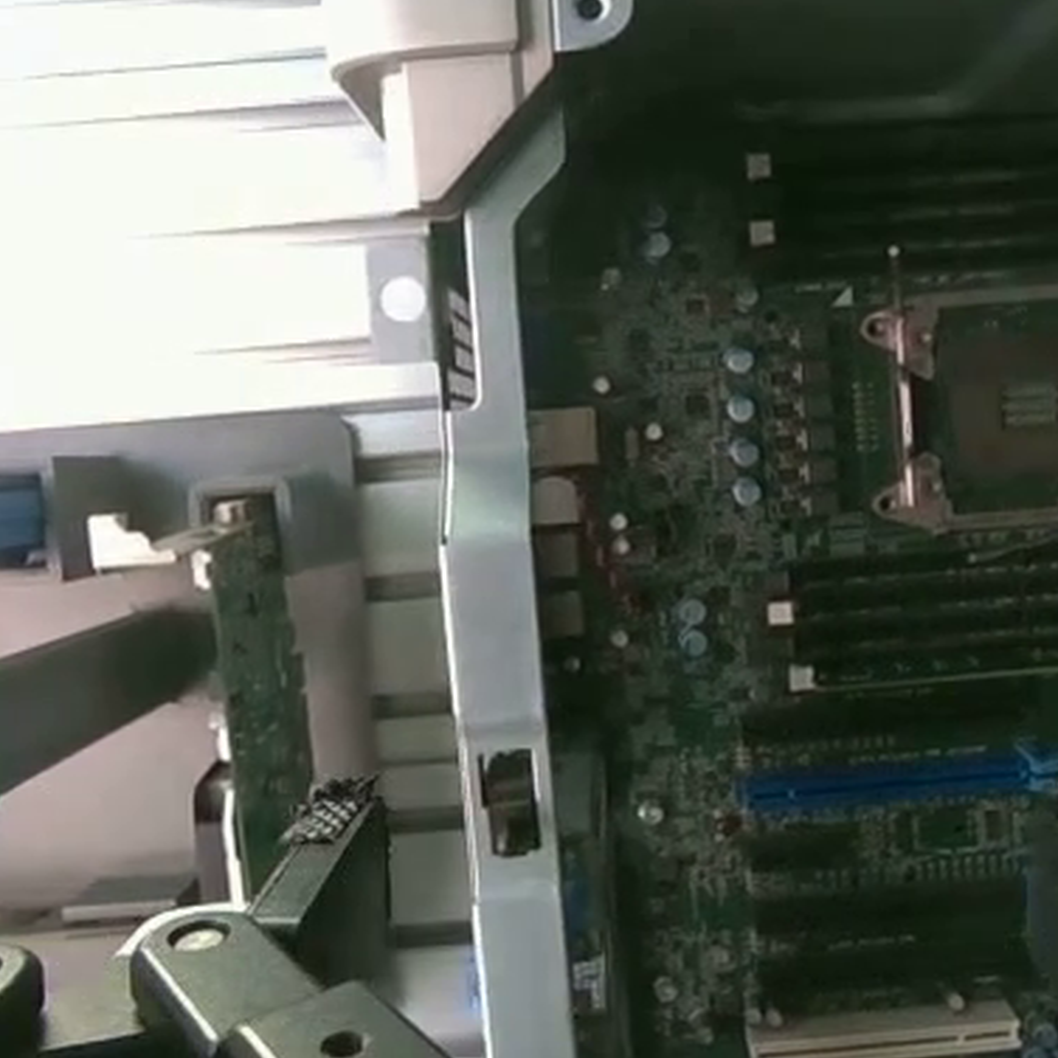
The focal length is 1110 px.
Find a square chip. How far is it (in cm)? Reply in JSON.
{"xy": [1022, 384], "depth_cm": 35.1}
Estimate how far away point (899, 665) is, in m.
0.35
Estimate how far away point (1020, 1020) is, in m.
0.35
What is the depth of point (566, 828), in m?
0.25
